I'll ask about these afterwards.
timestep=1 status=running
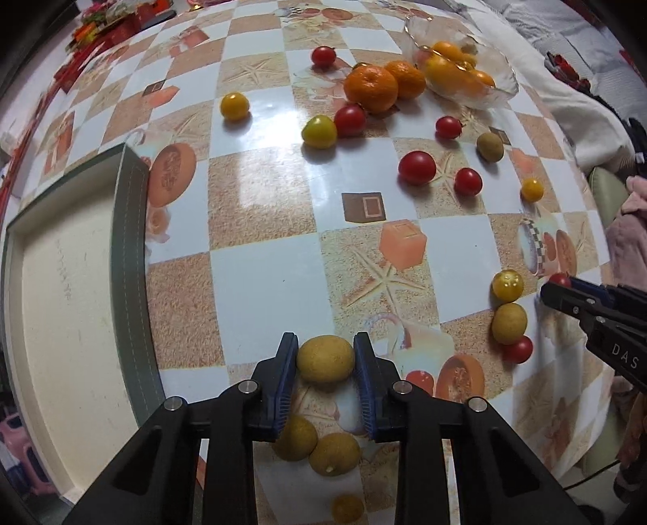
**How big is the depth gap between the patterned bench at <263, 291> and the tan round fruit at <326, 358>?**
3.1 cm

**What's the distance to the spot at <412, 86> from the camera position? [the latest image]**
14.1 cm

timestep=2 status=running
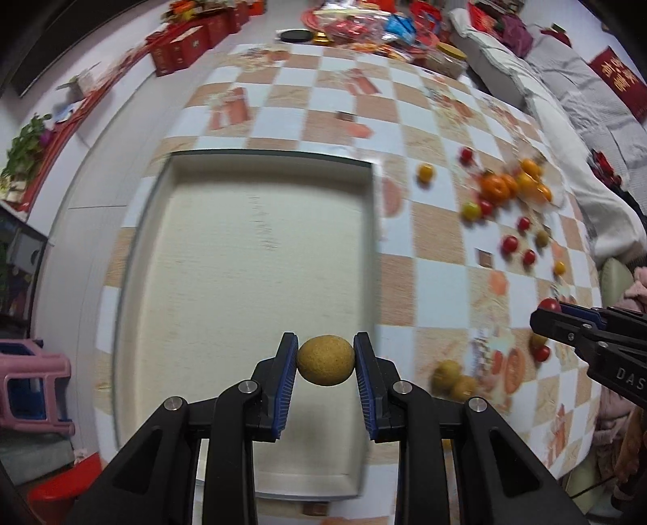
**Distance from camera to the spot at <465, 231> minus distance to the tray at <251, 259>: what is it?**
3.8 cm

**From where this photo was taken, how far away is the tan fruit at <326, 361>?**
10.5 cm

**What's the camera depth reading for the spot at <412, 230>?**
23.8 cm

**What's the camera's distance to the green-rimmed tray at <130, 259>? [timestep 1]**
11.0 cm

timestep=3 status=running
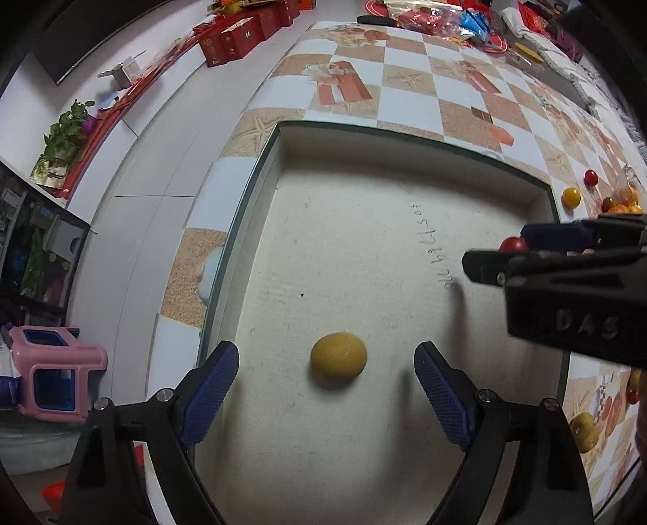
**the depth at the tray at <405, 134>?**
13.6 cm

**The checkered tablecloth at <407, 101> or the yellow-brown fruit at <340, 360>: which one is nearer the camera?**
The yellow-brown fruit

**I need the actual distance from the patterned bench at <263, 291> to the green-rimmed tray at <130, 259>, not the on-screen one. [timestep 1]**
8.3 cm

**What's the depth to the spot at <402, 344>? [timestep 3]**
13.1 cm

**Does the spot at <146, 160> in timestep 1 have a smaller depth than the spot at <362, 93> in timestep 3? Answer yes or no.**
Yes

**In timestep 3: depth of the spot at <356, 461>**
11.4 cm

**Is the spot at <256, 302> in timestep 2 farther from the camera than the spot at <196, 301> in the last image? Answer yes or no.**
Yes

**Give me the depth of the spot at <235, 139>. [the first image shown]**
14.5 cm

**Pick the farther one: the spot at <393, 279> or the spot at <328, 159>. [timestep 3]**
The spot at <328, 159>

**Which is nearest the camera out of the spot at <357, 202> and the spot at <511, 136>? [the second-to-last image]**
The spot at <357, 202>

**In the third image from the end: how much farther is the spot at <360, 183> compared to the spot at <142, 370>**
4.5 cm

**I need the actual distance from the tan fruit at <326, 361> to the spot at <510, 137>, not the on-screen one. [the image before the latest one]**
51.4 cm

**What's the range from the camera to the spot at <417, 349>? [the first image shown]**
13.4 cm

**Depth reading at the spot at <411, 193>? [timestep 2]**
25.1 cm

